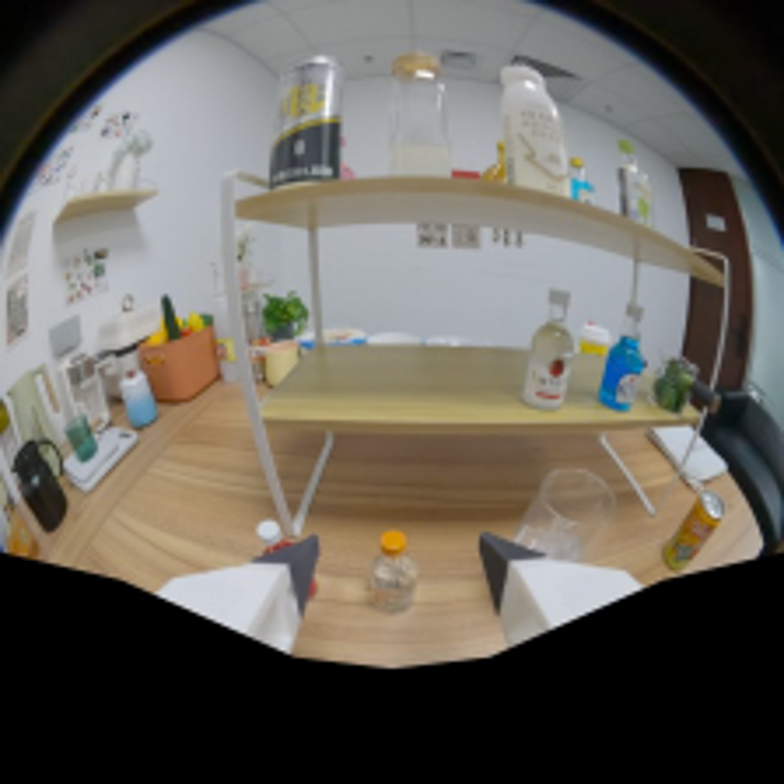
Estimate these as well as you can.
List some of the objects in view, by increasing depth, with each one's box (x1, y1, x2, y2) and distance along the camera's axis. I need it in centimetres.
- small bottle with orange cap: [368, 528, 416, 612]; 19.7 cm
- clear glass cup: [514, 469, 616, 560]; 21.1 cm
- clear liquor bottle: [522, 290, 574, 410]; 21.3 cm
- blue bottle: [598, 304, 648, 410]; 21.6 cm
- wooden two-tier shelf: [224, 172, 724, 532]; 27.5 cm
- orange basket: [140, 326, 220, 402]; 56.0 cm
- green potted plant: [262, 290, 308, 340]; 130.6 cm

